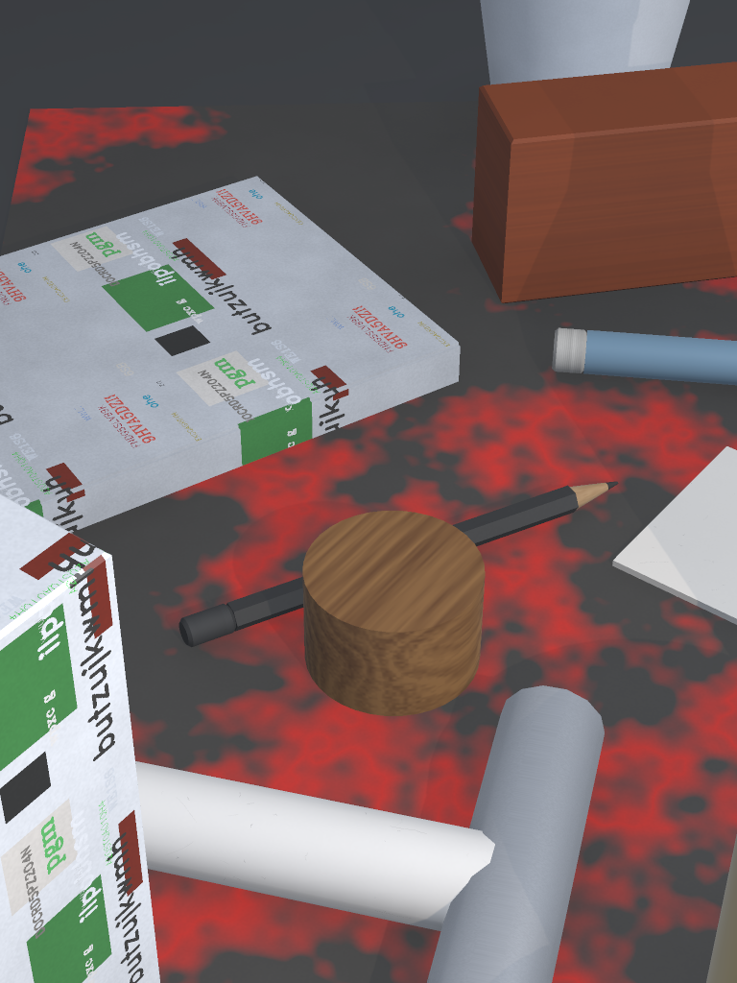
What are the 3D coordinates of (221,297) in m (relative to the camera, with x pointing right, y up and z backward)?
(-0.050, 0.066, -0.611)

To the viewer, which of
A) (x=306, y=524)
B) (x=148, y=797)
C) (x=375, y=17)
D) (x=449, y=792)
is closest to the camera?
(x=148, y=797)

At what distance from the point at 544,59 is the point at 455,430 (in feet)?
0.594

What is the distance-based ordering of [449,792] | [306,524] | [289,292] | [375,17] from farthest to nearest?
[375,17], [289,292], [306,524], [449,792]

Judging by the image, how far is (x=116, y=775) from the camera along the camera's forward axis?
1.043 ft

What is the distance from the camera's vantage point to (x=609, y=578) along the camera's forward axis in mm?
524

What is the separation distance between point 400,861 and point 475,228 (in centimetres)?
30.5

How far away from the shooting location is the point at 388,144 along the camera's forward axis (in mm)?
726

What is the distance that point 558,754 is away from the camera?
1.433 ft

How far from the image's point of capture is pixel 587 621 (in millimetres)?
510

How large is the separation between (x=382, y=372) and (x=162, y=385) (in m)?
0.070

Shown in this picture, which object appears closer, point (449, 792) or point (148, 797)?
point (148, 797)

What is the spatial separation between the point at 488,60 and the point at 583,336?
0.558 feet

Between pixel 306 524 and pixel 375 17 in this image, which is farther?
pixel 375 17

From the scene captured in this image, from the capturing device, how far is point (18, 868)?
30.4cm

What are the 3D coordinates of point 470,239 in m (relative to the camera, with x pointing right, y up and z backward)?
(0.038, 0.094, -0.670)

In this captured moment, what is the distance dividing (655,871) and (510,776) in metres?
0.045

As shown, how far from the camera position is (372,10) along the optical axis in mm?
828

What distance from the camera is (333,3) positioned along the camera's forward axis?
83.3cm

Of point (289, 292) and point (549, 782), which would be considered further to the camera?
point (289, 292)

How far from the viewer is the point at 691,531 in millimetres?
538

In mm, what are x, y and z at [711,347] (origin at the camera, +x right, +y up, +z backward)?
(113, 47, -591)

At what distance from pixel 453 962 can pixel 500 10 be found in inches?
16.04
